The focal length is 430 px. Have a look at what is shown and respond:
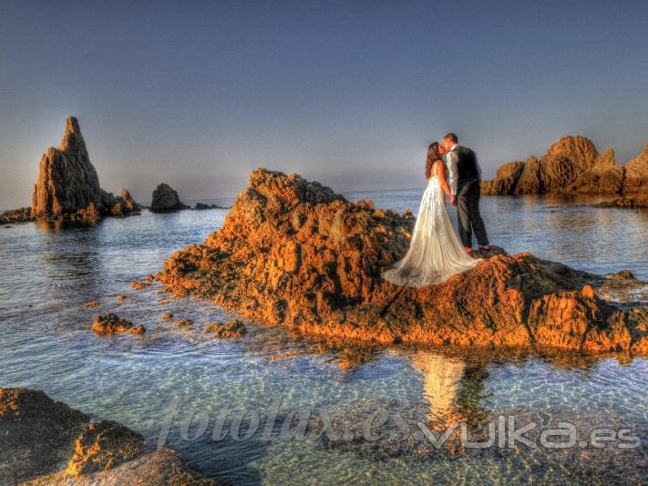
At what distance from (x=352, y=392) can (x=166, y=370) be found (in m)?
3.79

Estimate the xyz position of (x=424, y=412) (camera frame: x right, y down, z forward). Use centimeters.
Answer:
(144, 244, 626)

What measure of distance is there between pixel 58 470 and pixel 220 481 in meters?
2.04

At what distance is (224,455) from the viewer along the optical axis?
5477 millimetres

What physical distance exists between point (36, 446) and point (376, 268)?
24.6ft

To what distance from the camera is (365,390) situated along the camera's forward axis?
7.09 m

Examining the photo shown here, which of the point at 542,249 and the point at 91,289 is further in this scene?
the point at 542,249

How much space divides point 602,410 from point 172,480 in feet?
18.7

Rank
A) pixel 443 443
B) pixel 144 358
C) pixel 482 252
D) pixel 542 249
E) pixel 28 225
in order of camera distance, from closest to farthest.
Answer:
pixel 443 443 → pixel 144 358 → pixel 482 252 → pixel 542 249 → pixel 28 225

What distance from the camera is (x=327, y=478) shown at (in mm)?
4975

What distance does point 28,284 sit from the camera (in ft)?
64.6

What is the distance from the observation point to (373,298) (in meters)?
10.2

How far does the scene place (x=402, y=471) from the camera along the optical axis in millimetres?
5002

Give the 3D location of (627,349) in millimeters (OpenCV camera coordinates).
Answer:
(5649, 1987, 8199)

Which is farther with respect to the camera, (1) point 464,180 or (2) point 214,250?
(2) point 214,250

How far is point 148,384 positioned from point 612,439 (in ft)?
23.5

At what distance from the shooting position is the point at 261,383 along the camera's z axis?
7.57m

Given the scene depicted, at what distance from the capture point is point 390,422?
6045 mm

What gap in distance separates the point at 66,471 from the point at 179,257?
1341 cm

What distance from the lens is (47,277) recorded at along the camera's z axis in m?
21.2

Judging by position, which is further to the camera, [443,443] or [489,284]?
[489,284]

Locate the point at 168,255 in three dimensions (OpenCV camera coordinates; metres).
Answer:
(-10.09, 0.83, 27.81)

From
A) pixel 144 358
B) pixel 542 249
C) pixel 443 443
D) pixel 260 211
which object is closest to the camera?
pixel 443 443
